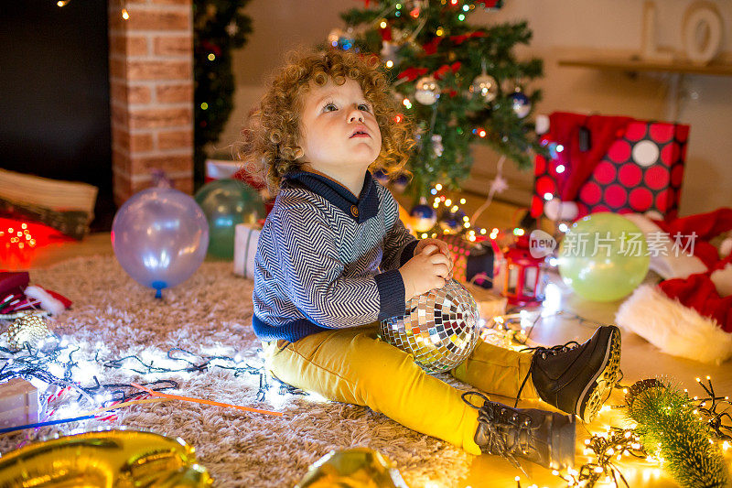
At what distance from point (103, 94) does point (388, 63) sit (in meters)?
1.34

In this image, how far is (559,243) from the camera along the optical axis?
2322mm

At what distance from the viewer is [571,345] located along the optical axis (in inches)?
71.1

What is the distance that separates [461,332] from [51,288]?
1.26 m

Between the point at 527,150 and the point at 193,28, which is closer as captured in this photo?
the point at 527,150

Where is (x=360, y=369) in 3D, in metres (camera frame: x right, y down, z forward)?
(-0.01, 0.23, 1.33)

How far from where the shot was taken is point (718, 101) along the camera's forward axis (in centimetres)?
300

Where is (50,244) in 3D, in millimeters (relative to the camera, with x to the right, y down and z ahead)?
(-1116, 0, 2531)

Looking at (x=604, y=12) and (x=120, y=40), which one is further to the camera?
(x=604, y=12)

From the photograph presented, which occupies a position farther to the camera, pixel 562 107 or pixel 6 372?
pixel 562 107

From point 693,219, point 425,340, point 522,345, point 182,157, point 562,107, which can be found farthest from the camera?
point 562,107

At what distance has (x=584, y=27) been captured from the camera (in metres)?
3.49

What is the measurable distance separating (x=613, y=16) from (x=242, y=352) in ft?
8.45

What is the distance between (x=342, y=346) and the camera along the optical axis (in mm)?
1380

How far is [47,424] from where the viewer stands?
4.11 feet

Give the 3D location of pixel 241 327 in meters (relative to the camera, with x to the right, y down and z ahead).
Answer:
(-0.32, 0.21, 1.80)

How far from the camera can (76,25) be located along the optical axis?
2.93 meters

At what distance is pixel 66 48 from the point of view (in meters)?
2.92

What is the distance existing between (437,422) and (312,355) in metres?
0.29

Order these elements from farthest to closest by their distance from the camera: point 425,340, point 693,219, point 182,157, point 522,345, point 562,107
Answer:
point 562,107 → point 182,157 → point 693,219 → point 522,345 → point 425,340

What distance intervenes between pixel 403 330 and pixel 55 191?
1904 millimetres

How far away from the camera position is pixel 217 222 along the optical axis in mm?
2350

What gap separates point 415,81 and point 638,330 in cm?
112
